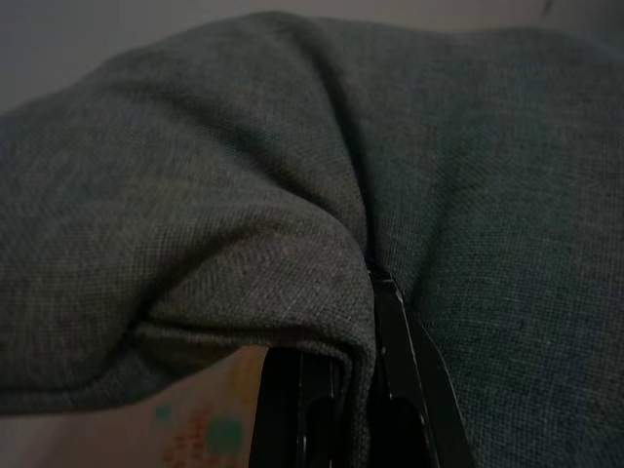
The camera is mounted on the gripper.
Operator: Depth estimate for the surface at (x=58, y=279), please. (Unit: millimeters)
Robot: 57 mm or so.
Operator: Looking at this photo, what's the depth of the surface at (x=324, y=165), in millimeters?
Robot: About 93 mm.
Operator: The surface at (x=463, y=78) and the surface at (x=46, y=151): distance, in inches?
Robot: I'd say 4.3 in.
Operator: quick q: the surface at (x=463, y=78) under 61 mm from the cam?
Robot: no
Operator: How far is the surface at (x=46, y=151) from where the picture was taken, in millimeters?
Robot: Somewhere near 72 mm.
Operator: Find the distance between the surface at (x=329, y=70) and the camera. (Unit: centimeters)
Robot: Looks like 11.0 cm.
